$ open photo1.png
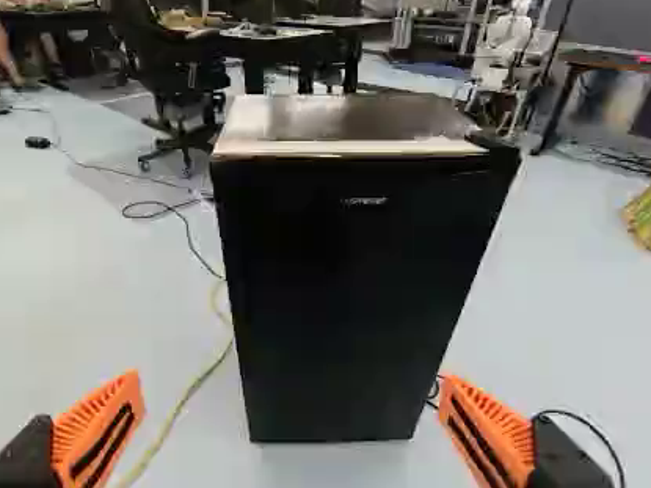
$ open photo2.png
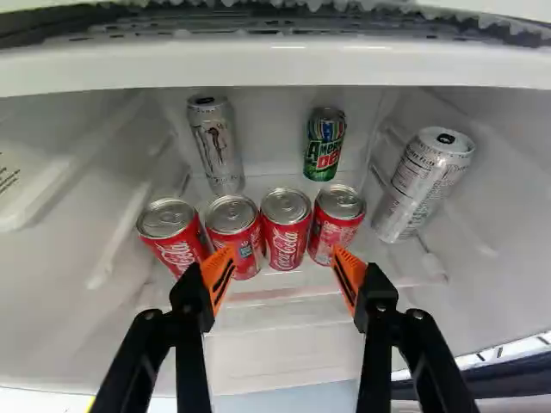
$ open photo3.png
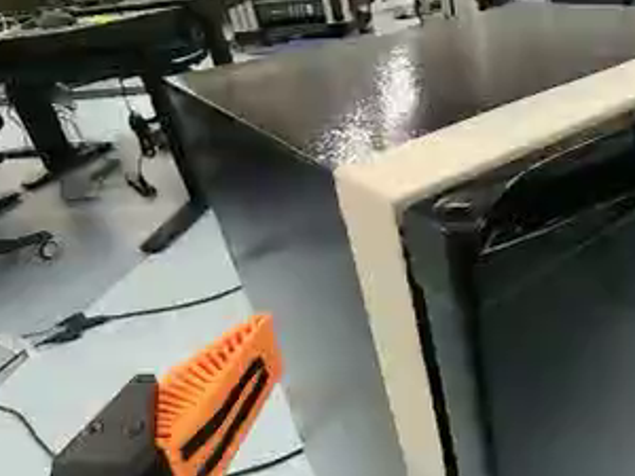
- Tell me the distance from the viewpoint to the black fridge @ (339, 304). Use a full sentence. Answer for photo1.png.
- The estimated depth of the black fridge @ (339, 304) from the camera is 0.72 metres.
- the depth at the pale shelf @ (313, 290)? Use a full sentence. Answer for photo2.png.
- Along the camera's viewing axis, the pale shelf @ (313, 290) is 0.27 metres out.
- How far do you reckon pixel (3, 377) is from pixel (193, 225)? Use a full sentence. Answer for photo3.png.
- The actual distance between pixel (3, 377) and pixel (193, 225) is close to 0.83 metres.
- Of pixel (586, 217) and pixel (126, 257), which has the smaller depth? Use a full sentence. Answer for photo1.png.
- Measured from the camera, the closer of pixel (586, 217) and pixel (126, 257) is pixel (126, 257).
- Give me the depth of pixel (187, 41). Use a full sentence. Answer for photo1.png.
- The z-distance from the camera to pixel (187, 41) is 2.00 metres.
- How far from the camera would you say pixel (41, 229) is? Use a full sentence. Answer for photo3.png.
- In camera coordinates, pixel (41, 229) has a depth of 2.57 metres.
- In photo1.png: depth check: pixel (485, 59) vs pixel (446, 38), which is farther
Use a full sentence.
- Of pixel (485, 59) and pixel (446, 38), the more remote from the camera is pixel (446, 38).
